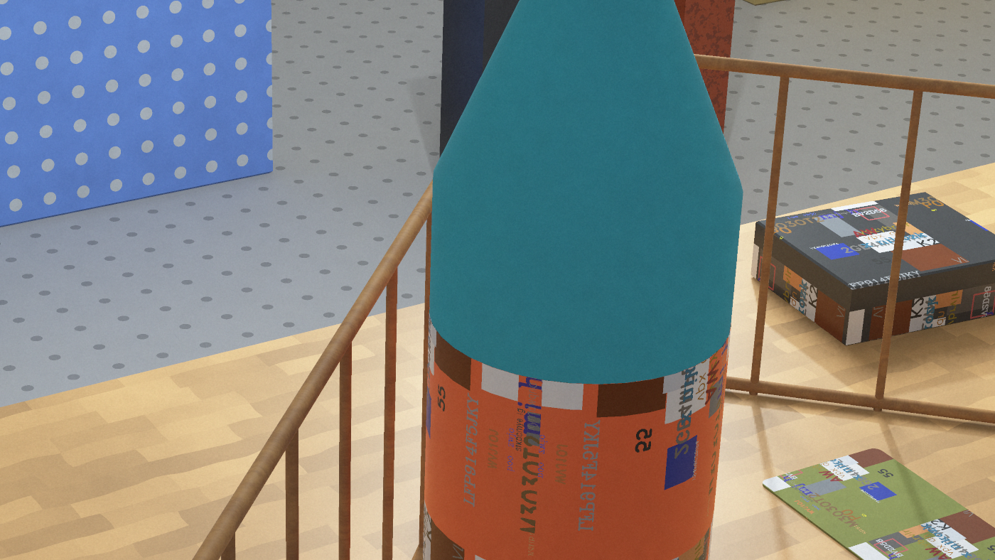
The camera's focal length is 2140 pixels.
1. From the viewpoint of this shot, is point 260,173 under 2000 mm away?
no
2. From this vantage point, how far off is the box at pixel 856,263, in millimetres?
871 mm
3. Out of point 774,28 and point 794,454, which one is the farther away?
point 774,28
